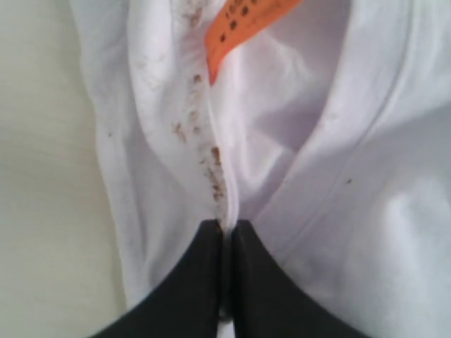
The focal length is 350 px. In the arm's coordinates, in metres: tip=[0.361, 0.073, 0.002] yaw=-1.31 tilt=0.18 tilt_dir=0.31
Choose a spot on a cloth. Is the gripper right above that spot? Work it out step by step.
Cloth: at (318, 132)
Where the gripper would land: (228, 220)
Gap right in the image ≈ 0.036 m
Gap up in the image ≈ 0.037 m
Image right, in the arm's axes = (cos(yaw), sin(yaw)) = (cos(-1.31), sin(-1.31)) = (0.258, -0.966)
Image up, in the arm's axes = (-sin(yaw), cos(yaw)) = (0.966, 0.258)
Move = gap right × image right + gap up × image up = 0.036 × (0.258, -0.966) + 0.037 × (0.966, 0.258) = (0.045, -0.025) m
New position = tip + move = (0.361, 0.073) + (0.045, -0.025) = (0.406, 0.048) m
Length of the move = √(0.045² + (-0.025)²) = 0.051 m
Lined up (within 0.02 m)? 0.051 ≥ 0.02, so no
